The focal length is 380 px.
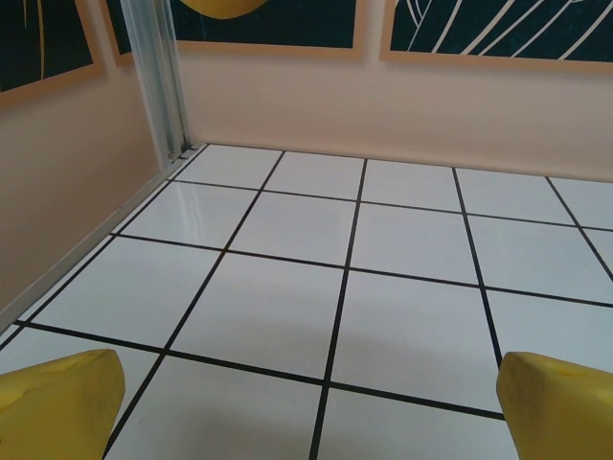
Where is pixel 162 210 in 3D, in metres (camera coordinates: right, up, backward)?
(-0.135, 0.021, -0.358)

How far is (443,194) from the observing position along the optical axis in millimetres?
386

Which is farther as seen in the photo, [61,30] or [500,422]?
[61,30]

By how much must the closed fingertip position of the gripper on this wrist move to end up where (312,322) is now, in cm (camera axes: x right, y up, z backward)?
(0.4, -2.5, -15.5)

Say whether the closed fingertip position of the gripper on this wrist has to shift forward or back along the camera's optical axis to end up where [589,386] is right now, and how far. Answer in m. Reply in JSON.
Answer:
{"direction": "back", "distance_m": 0.022}

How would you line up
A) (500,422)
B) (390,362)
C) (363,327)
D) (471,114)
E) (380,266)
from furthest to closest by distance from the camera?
(471,114), (380,266), (363,327), (390,362), (500,422)

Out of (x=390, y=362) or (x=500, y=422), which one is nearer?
(x=500, y=422)

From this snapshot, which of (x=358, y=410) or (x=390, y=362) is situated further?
(x=390, y=362)

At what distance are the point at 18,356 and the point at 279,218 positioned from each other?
0.21 metres

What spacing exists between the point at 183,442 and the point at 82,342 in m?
0.10

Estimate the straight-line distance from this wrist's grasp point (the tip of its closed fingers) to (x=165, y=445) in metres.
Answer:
0.14

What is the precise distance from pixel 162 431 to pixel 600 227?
0.39m

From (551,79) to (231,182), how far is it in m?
0.36

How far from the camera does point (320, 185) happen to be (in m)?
0.40

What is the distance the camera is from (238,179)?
0.41 metres

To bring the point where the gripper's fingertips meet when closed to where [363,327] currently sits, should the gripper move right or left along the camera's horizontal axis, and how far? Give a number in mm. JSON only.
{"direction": "right", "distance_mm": 37}

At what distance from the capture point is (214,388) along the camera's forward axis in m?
0.21

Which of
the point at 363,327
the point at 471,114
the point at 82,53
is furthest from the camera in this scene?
the point at 471,114

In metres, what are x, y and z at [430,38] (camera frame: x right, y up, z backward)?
(0.136, 0.209, -0.407)

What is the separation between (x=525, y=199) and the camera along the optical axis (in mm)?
378

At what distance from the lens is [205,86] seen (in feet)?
1.61

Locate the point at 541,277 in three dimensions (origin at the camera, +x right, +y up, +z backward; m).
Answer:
(0.180, -0.034, -0.285)

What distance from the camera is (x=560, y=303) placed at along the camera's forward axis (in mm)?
264

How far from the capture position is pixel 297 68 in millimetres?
455

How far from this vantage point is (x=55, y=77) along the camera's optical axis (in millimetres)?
341

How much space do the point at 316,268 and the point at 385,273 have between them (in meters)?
0.05
